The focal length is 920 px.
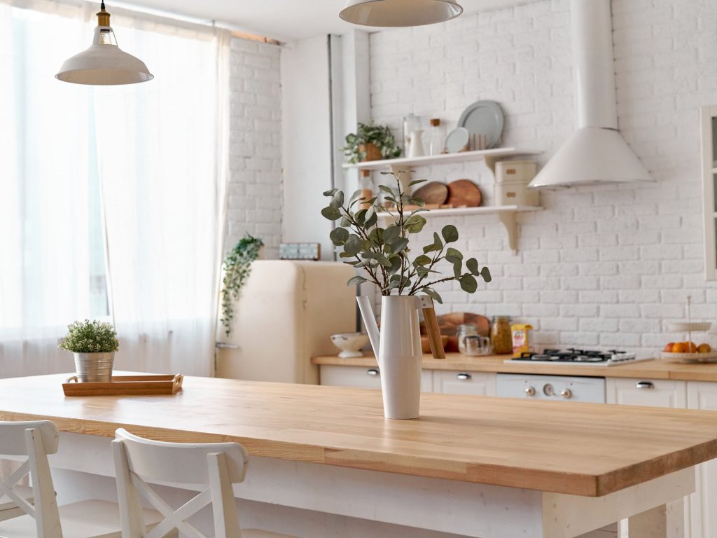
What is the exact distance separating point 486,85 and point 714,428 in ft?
11.9

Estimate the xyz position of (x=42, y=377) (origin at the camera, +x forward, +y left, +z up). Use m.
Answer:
(3.92, 1.35, -0.46)

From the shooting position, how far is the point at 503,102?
551 centimetres

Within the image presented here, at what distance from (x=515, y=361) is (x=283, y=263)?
5.13ft

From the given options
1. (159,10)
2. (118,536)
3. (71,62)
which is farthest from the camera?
(159,10)

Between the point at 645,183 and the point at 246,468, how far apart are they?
146 inches

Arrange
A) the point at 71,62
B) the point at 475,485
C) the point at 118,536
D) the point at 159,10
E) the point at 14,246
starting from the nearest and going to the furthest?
the point at 475,485
the point at 118,536
the point at 71,62
the point at 14,246
the point at 159,10

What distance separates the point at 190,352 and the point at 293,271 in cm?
84

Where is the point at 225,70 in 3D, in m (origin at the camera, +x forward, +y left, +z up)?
(5.91, 0.86, 1.28)

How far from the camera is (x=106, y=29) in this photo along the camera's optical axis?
11.3ft

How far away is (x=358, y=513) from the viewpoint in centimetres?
216

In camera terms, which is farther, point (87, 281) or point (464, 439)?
point (87, 281)

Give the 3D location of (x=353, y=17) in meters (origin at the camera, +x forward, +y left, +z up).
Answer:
(2.72, 0.01, 0.74)

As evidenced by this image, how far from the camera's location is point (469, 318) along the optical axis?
564cm

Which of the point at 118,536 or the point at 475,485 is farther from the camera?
the point at 118,536

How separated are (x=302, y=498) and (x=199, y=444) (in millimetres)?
477

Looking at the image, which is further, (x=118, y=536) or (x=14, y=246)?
(x=14, y=246)

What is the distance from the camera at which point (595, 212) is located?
5160mm

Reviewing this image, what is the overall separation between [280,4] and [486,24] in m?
1.25

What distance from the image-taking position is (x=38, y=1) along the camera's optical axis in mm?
4957

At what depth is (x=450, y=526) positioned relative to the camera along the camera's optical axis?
2006mm

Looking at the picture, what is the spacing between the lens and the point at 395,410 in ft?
8.14

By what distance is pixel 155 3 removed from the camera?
545 cm
